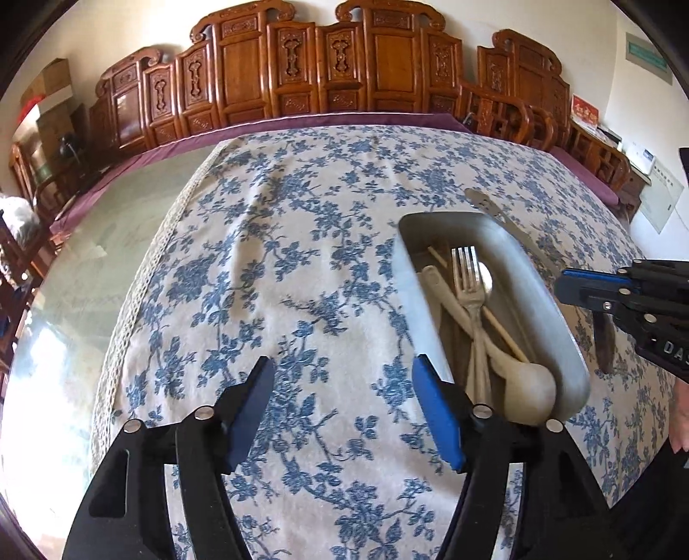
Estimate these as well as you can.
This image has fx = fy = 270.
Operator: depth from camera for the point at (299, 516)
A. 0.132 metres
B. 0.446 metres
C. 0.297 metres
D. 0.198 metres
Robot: A
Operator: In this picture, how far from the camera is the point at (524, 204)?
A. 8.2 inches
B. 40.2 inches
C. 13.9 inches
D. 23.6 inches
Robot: C
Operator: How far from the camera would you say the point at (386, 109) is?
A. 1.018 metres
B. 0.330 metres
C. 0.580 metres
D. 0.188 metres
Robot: A
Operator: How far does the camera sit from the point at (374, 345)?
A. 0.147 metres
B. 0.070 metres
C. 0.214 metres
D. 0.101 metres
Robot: C
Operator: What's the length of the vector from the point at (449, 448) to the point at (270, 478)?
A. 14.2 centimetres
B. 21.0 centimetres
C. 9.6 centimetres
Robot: A
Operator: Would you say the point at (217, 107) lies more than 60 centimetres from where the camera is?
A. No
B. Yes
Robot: B
